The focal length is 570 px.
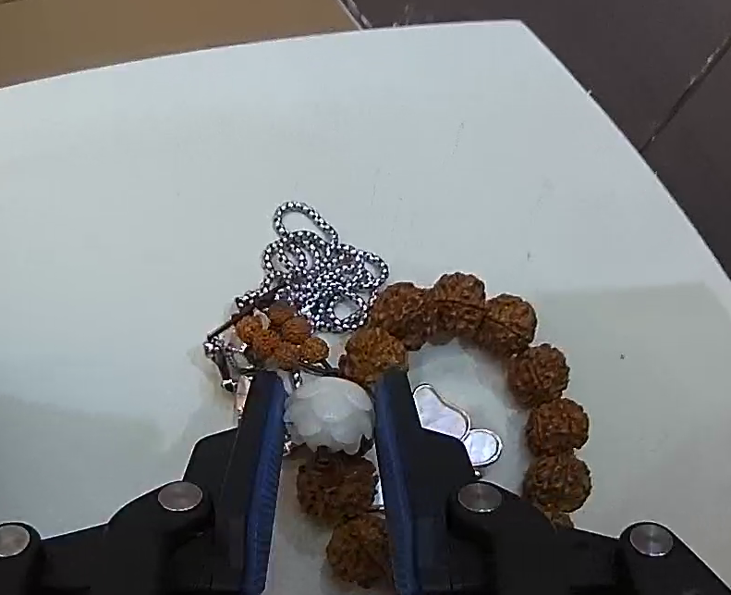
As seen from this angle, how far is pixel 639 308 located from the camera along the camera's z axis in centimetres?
20.2

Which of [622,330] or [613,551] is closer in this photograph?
[613,551]

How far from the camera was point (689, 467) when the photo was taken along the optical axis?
175 millimetres

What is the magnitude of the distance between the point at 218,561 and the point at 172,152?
0.14 meters

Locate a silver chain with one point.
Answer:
(321,267)

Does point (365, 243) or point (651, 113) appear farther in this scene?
point (651, 113)

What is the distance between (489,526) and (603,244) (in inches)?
6.48

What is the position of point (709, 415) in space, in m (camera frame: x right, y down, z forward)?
(0.133, 0.048, 0.188)

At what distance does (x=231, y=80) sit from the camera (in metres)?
0.19

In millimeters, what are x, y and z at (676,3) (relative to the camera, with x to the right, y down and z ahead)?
(340, -301, 482)

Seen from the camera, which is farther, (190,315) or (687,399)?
(687,399)

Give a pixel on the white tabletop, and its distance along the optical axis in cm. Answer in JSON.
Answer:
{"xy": [100, 228], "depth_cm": 15.1}

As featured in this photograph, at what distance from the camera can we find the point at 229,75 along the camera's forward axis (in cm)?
19.6

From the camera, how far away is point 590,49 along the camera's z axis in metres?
0.60

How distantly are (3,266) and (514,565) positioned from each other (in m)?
0.14

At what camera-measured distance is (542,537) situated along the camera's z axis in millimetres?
73

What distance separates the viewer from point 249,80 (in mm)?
197

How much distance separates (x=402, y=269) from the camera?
0.18m

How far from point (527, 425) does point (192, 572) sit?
0.376ft
